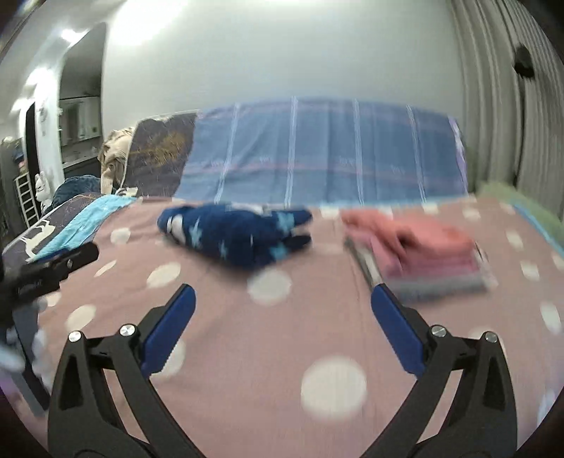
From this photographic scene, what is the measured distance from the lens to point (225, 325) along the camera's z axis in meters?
0.23

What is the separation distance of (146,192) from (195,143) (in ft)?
1.22

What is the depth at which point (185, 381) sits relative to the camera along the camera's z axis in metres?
0.15

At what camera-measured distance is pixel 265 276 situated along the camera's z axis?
0.32m

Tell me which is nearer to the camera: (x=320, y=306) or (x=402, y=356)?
(x=402, y=356)

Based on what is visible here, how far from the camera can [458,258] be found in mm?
248

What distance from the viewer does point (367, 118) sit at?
90.8 centimetres

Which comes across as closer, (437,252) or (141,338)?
(141,338)

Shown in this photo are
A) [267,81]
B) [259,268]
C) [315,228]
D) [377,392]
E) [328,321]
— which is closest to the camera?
[377,392]

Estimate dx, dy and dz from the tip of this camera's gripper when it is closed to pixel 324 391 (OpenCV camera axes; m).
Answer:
(0.037, 0.114, 0.022)

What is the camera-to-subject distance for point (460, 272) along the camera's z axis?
23.8 centimetres

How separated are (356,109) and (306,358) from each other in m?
1.07

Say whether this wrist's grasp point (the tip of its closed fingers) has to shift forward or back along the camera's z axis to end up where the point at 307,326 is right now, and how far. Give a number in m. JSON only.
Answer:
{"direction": "forward", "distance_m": 0.101}

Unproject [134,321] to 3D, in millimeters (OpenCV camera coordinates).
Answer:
(-201, 131, 223)

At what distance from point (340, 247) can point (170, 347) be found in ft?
1.22

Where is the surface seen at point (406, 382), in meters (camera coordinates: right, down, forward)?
(0.120, 0.152, 0.142)

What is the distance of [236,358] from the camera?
186 millimetres

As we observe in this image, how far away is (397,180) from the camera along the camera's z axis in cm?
85.3

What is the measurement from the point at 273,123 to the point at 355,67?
23.29 inches

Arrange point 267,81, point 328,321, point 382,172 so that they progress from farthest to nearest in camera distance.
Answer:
point 267,81 → point 382,172 → point 328,321

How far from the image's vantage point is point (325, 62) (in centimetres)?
93.0

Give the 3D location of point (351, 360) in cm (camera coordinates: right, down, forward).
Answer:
(6.9, 13.7, 18.0)

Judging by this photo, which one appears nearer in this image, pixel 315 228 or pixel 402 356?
pixel 402 356

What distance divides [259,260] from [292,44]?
3.973 ft

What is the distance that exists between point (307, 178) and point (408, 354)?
2.822 feet

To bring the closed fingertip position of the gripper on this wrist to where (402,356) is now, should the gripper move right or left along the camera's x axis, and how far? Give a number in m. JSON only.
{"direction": "right", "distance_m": 0.050}

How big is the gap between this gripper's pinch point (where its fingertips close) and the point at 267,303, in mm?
153
